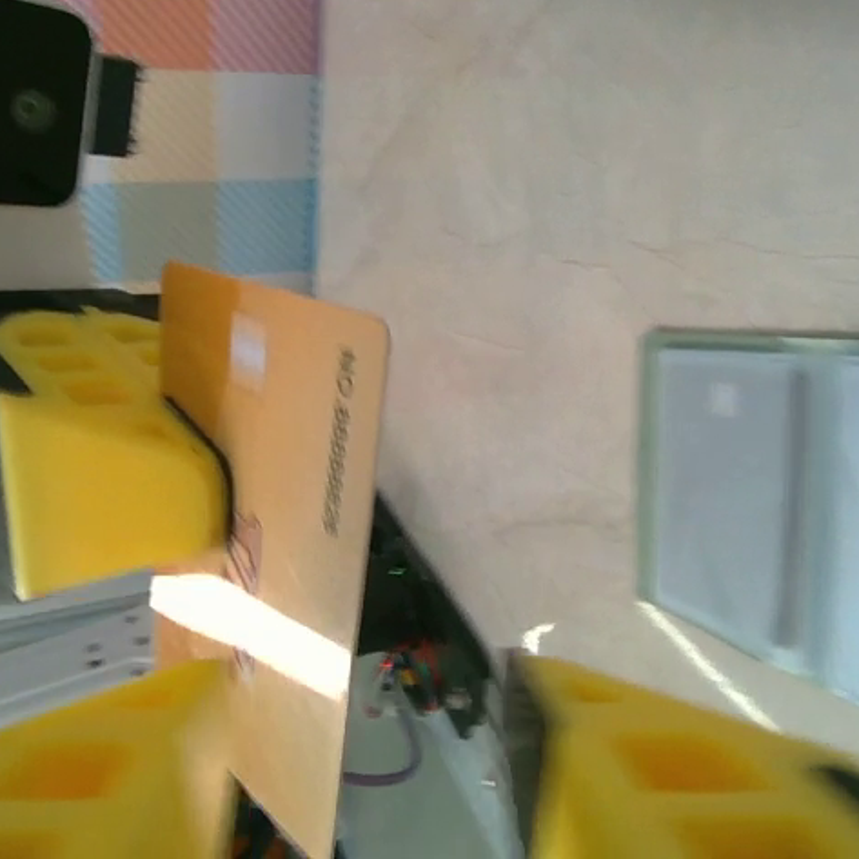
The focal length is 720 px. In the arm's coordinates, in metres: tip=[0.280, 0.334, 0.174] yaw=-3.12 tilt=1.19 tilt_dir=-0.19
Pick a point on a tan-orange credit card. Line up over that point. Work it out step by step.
Tan-orange credit card: at (284, 514)
Going straight down, the gripper lands: right of the picture
Error right in the picture: about -0.019 m
Error up in the picture: about 0.019 m
Picture right, in the arm's axes = (cos(yaw), sin(yaw)) = (cos(-3.12), sin(-3.12)) = (-1.000, -0.022)
Picture up, in the arm's axes = (-sin(yaw), cos(yaw)) = (0.022, -1.000)
Move = error right * picture right + error up * picture up = -0.019 * (-1.000, -0.022) + 0.019 * (0.022, -1.000) = (0.019, -0.019) m
Target = tip + move = (0.280, 0.334) + (0.019, -0.019) = (0.299, 0.315) m
Length of the move = sqrt(0.019^2 + (-0.019)^2) = 0.027 m
Lined up before moving (within 0.02 m)? 0.027 >= 0.02, so no
